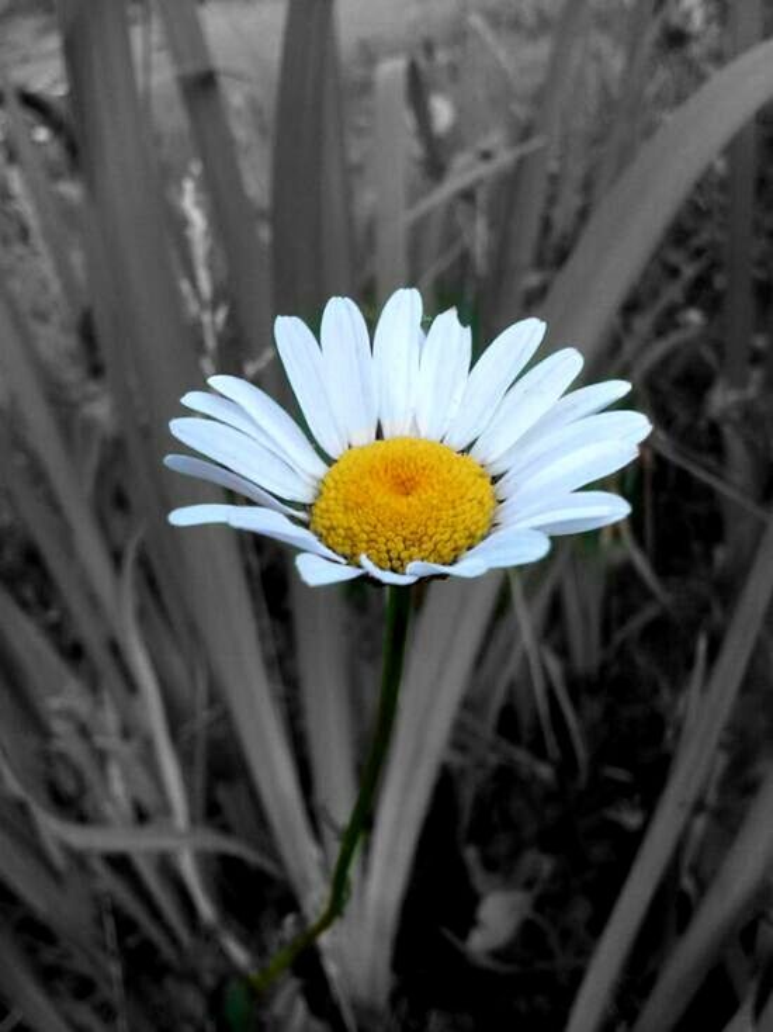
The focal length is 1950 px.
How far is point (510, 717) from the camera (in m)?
0.333
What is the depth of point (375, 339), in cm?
22.2
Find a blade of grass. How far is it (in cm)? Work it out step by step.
Position in the image: (415, 762)
Opposite edges: (360, 994), (461, 585)
Size in pixels = sqrt((461 - 360)^2 + (994 - 585)^2) = 421 px
Real size: about 6.0 cm
Distance = focal length * real size / size in pixels = 1950 * 6.0 / 421 = 27.8 cm
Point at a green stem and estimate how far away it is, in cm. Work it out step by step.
Position in the image: (363, 796)
Opposite edges: (262, 993), (408, 591)
Size in pixels = sqrt((408 - 262)^2 + (993 - 591)^2) = 428 px
Real size: about 4.5 cm
Distance = focal length * real size / size in pixels = 1950 * 4.5 / 428 = 20.5 cm
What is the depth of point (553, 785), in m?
0.301
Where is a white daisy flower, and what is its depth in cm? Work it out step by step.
Position in the image: (409, 446)
Opposite edges: (169, 459), (650, 429)
Size in pixels = sqrt((650 - 169)^2 + (459 - 429)^2) = 482 px
Real size: about 5.1 cm
Distance = focal length * real size / size in pixels = 1950 * 5.1 / 482 = 20.6 cm
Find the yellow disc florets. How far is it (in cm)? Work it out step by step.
Position in the image: (404, 504)
Opposite edges: (312, 509), (495, 498)
Size in pixels = sqrt((495 - 312)^2 + (509 - 498)^2) = 183 px
Real size: about 1.9 cm
Distance = focal length * real size / size in pixels = 1950 * 1.9 / 183 = 20.2 cm
